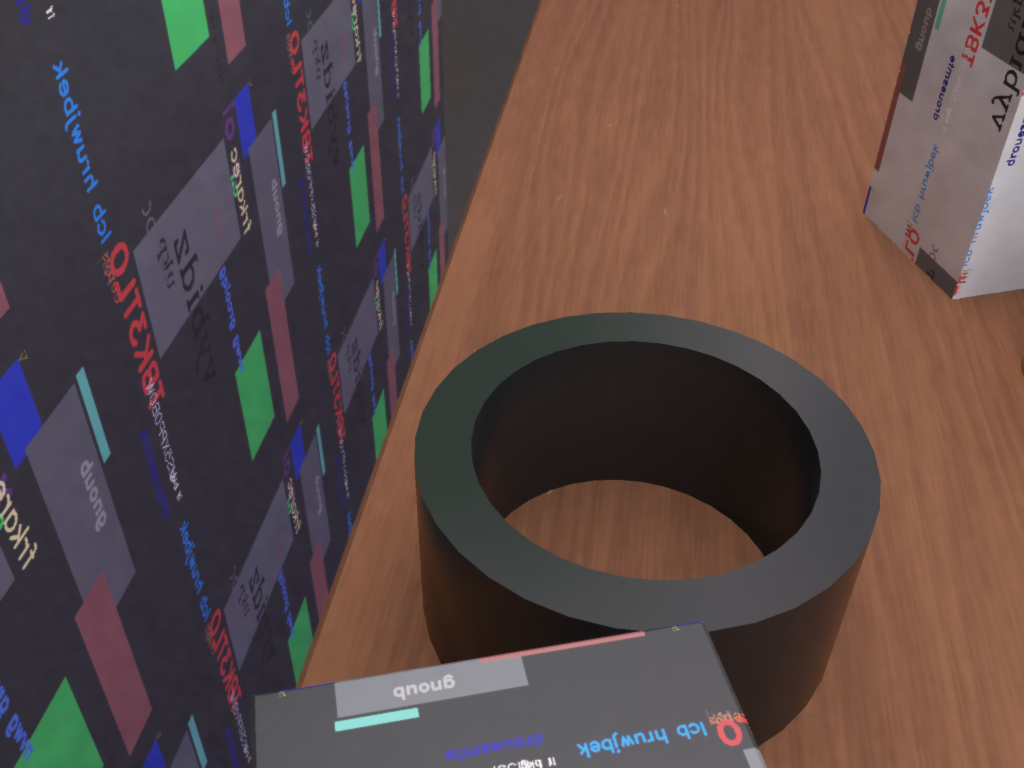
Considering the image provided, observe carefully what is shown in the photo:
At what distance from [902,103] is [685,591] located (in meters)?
0.24

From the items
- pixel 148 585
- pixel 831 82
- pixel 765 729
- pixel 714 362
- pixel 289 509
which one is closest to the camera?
pixel 765 729

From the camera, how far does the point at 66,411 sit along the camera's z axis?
53.0 centimetres

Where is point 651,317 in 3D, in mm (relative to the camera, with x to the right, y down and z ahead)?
(36, -17, 266)

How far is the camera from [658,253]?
0.38 m

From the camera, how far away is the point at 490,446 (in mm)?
252

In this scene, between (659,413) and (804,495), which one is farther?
(659,413)

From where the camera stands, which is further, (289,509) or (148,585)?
(289,509)

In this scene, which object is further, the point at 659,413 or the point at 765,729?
the point at 659,413

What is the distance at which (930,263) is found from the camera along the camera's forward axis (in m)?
0.37

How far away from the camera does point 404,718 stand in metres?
0.14

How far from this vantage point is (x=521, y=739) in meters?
0.14

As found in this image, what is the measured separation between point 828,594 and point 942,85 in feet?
0.71

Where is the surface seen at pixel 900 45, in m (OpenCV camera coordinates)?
(0.201, -0.175, 0.538)

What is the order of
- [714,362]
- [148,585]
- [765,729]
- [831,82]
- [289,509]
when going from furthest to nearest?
[289,509]
[148,585]
[831,82]
[714,362]
[765,729]

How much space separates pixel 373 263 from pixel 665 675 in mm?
1013

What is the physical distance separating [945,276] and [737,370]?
14.8 centimetres

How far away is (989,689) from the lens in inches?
9.36

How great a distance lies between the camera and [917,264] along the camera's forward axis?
374 millimetres

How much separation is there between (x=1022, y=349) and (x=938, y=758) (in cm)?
16.4

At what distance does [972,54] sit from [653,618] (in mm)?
234

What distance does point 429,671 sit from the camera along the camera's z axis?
147mm

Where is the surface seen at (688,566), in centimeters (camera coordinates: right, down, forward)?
(4.5, 4.6, 26.5)
